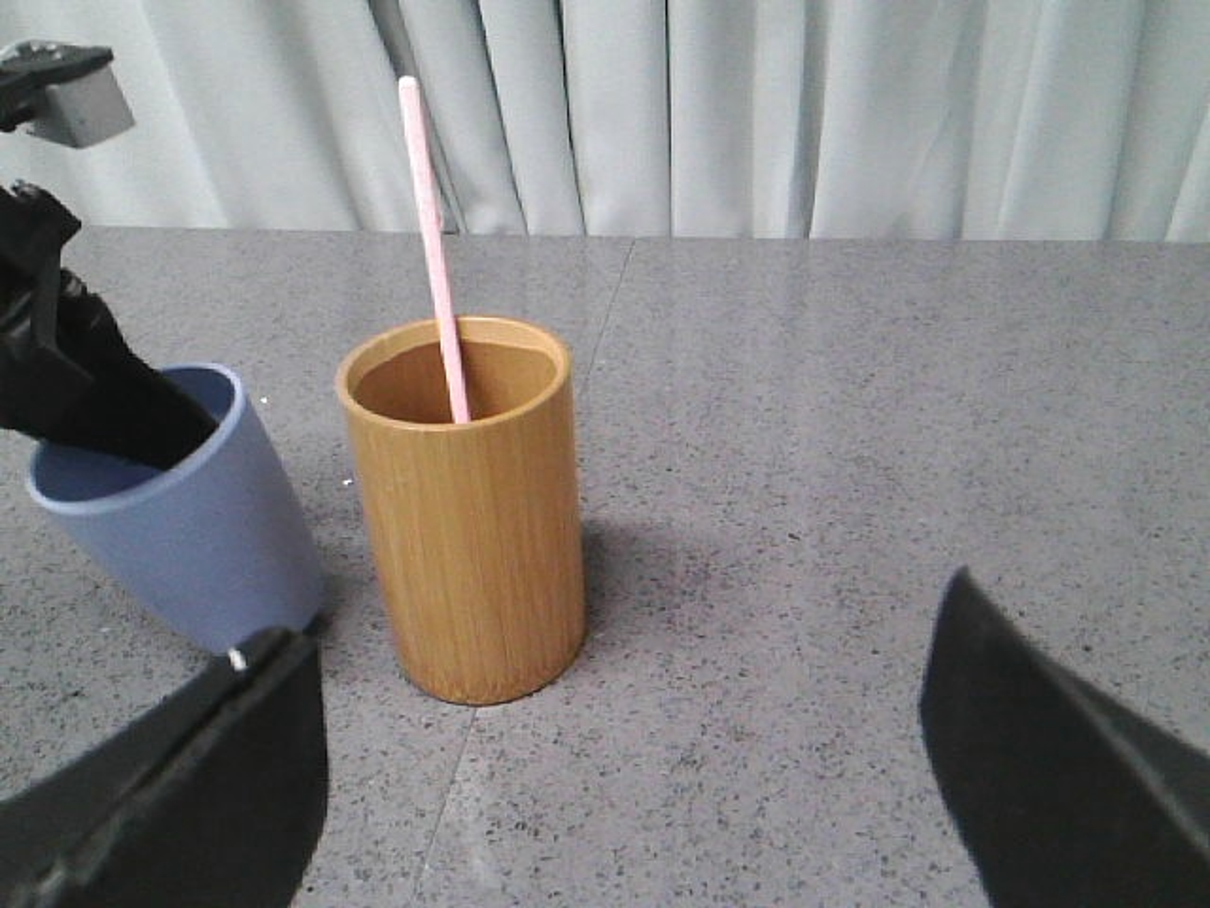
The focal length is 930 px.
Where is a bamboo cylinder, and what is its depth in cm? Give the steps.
Location: (473, 502)
Edges: (365, 517), (577, 504)
Apparent size = sqrt((577 - 365)^2 + (517 - 504)^2) = 212 px
True size: about 7.6 cm
Depth = focal length * true size / apparent size = 930 * 7.6 / 212 = 33.3 cm
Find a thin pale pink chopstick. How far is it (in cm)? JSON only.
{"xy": [409, 89], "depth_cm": 32.1}
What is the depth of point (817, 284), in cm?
66.3
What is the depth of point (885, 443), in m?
0.498
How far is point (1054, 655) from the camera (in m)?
0.373
